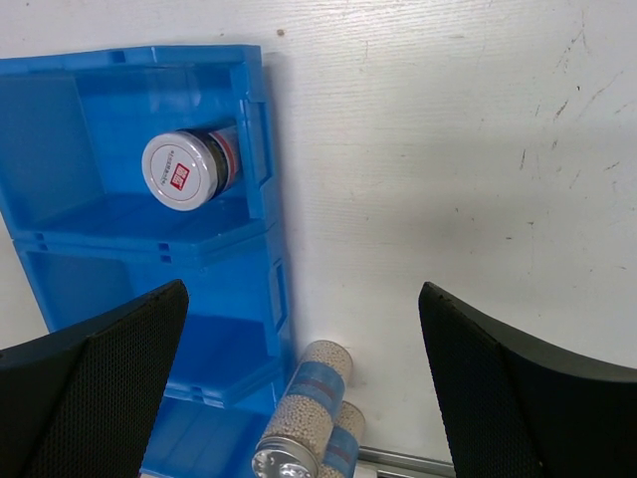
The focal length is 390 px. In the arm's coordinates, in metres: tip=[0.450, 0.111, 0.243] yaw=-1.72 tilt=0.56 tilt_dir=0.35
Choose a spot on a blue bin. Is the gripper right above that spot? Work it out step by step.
Blue bin: at (98, 243)
Spot straight below the gripper: (387, 167)
Gap right in the image ≈ -0.232 m
Gap up in the image ≈ -0.059 m
Image right, in the arm's axes = (cos(yaw), sin(yaw)) = (cos(-1.72), sin(-1.72)) = (-0.149, -0.989)
Image up, in the arm's axes = (-sin(yaw), cos(yaw)) = (0.989, -0.149)
Move = gap right × image right + gap up × image up = -0.232 × (-0.149, -0.989) + (-0.059) × (0.989, -0.149) = (-0.024, 0.238) m
Target = tip + move = (0.450, 0.111) + (-0.024, 0.238) = (0.426, 0.349) m
Distance to move = √((-0.024)² + 0.238²) = 0.239 m
Lined up (within 0.02 m)? 0.239 ≥ 0.02, so no
